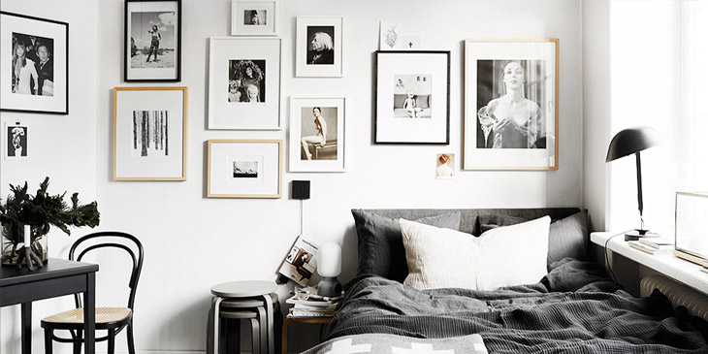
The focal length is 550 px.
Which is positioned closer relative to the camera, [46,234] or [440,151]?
[46,234]

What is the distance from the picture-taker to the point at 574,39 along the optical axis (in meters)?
3.31

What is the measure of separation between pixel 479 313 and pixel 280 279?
4.87 ft

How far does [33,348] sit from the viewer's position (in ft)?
10.3

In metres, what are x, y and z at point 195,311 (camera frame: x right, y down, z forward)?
(-0.96, 0.81, 3.35)

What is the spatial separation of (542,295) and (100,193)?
2.59 m

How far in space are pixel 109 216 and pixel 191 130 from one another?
732 mm

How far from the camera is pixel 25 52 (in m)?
3.11

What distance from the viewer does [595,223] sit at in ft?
10.3

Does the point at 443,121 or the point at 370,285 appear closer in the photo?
the point at 370,285

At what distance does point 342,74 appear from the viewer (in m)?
3.30

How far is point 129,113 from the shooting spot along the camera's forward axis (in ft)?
11.0

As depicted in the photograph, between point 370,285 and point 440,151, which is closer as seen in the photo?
point 370,285

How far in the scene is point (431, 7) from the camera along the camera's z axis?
10.9 ft

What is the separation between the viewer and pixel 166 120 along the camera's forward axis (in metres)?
3.34

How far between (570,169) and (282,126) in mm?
1740

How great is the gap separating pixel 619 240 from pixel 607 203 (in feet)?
0.90

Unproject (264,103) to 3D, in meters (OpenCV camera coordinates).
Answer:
(-0.54, -0.44, 3.31)

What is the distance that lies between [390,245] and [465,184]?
0.65 m

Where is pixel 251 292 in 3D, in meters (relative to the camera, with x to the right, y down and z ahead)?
(-0.54, 0.61, 2.94)

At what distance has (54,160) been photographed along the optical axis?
320 cm
